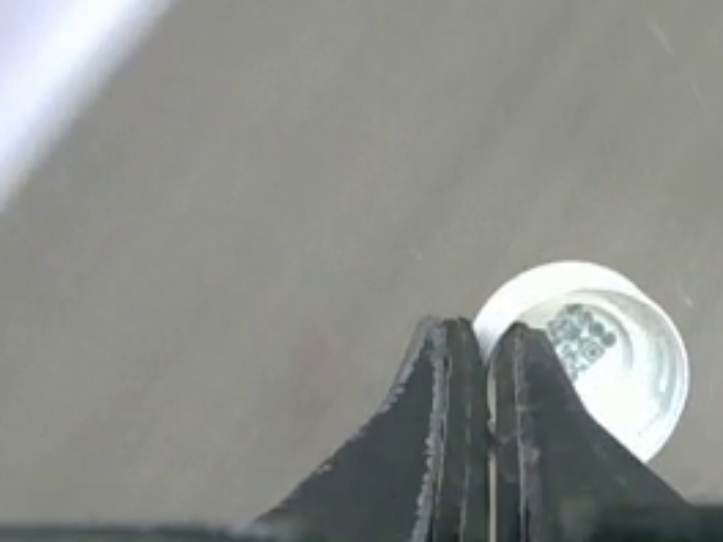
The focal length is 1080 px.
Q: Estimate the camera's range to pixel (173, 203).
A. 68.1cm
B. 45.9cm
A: A
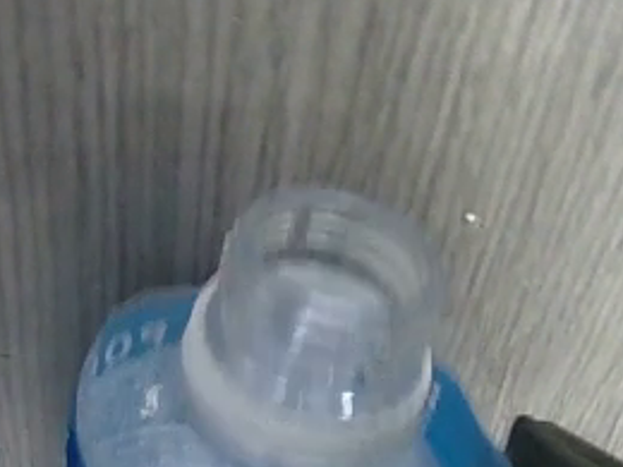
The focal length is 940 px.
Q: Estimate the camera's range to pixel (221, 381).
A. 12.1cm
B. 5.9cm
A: A
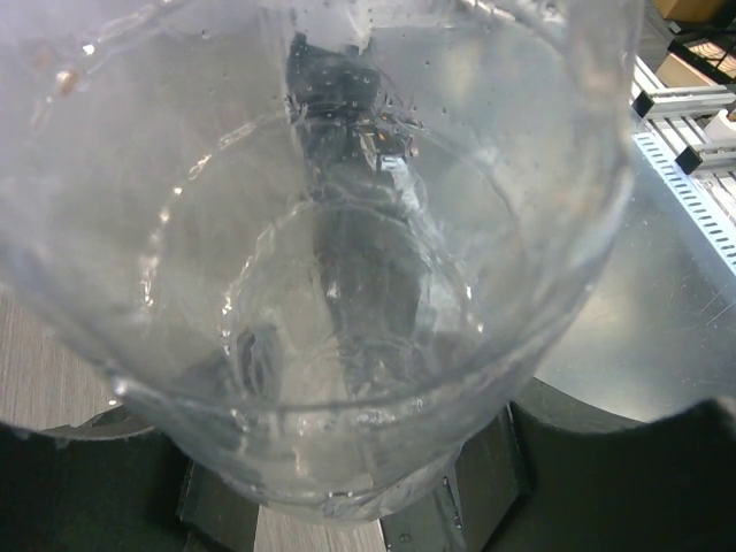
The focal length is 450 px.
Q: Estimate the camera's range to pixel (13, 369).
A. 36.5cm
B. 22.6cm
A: A
